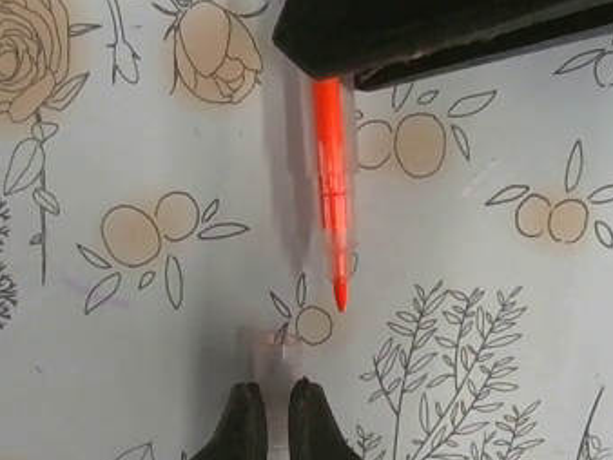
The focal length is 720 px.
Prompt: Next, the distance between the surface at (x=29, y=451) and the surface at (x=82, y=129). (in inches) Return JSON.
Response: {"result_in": 2.7}

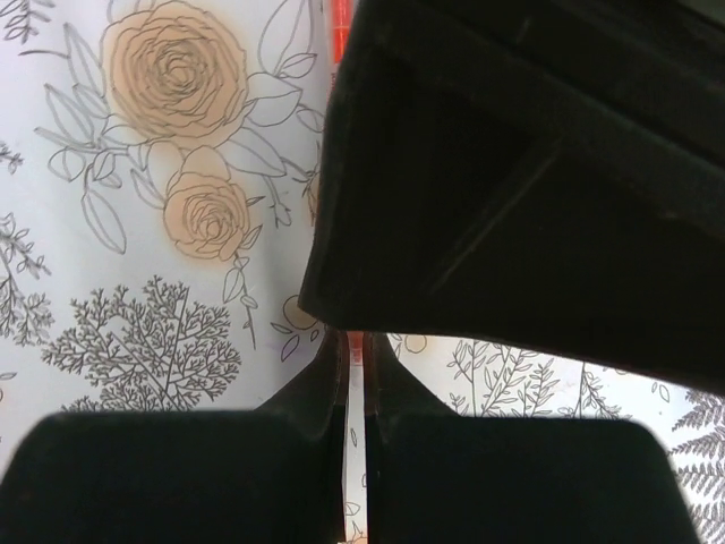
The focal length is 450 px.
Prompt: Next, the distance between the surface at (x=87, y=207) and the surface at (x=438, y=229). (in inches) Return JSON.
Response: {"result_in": 4.4}

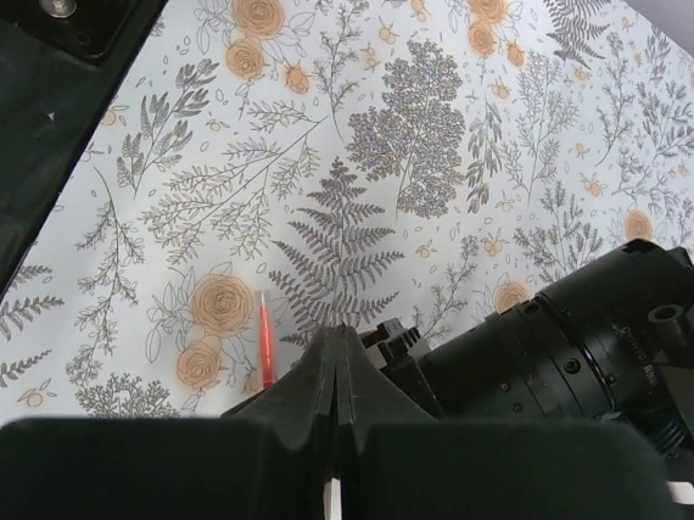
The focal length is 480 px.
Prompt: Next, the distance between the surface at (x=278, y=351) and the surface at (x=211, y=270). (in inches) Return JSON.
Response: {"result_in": 2.7}

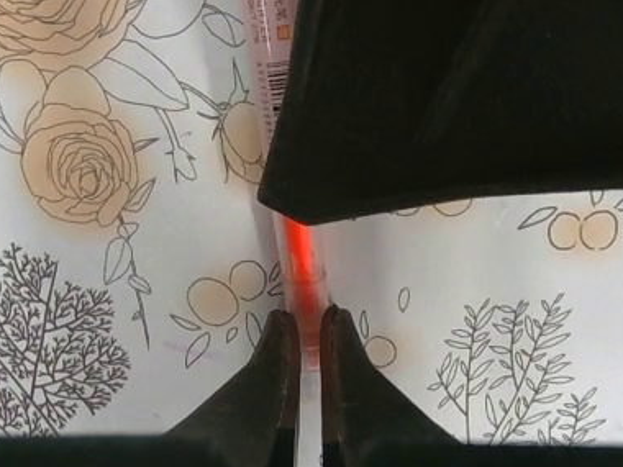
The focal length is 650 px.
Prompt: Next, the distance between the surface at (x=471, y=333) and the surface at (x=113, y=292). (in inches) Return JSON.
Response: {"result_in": 3.4}

